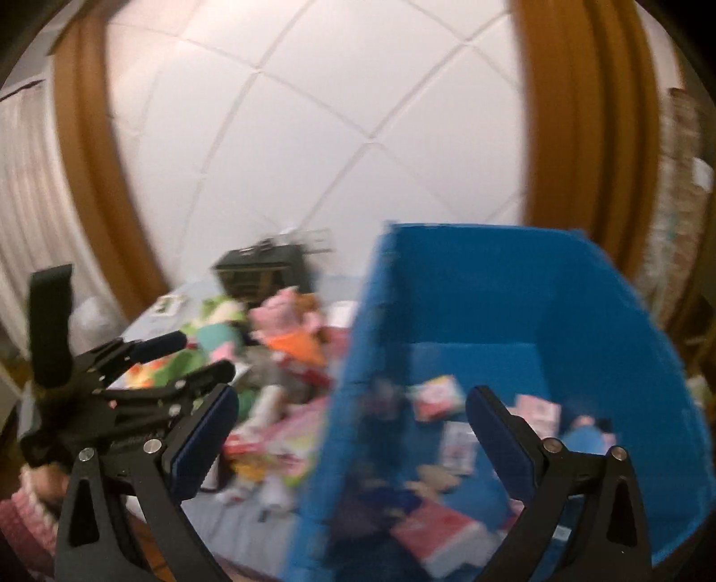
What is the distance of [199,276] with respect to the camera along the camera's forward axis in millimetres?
993

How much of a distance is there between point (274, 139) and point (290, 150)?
0.195 ft

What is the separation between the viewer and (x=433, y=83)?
1.663 feet

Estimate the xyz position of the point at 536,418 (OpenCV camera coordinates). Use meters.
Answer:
(0.313, 0.207, 0.375)

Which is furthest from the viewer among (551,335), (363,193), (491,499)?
(363,193)

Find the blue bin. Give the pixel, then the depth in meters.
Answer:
[514,286], 0.489 meters

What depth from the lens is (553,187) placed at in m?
0.53

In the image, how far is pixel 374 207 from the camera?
2.463 feet

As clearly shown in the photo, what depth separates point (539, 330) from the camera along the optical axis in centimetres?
52.9

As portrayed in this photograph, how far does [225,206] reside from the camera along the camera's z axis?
0.80 metres

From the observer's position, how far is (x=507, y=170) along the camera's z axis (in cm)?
61.4

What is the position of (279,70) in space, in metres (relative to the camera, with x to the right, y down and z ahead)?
(-0.208, -0.616, 0.524)

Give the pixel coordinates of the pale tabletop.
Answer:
(241, 532)

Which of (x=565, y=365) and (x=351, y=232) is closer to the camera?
(x=565, y=365)

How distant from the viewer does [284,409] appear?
45.4cm

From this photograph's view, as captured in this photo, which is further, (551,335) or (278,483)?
(551,335)

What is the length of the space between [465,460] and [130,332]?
3.471ft

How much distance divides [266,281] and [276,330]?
22.0cm

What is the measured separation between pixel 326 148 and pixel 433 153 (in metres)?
0.29
